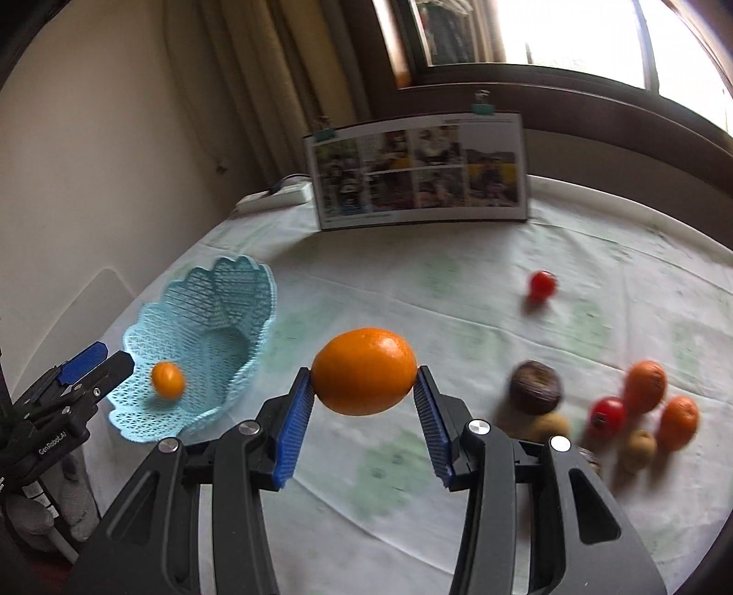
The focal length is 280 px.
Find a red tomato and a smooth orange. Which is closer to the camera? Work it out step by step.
Red tomato: pixel (543, 283), depth ~ 20.8 cm
Smooth orange: pixel (365, 370), depth ~ 10.3 cm
Compare the depths: 10.3 < 20.8
Answer: smooth orange
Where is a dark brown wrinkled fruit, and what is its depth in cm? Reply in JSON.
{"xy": [535, 389], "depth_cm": 14.6}
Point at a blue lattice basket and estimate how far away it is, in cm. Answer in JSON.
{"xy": [210, 321], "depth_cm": 29.6}
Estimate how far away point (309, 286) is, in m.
0.31
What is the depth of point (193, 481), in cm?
6.1
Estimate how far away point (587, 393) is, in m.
0.15
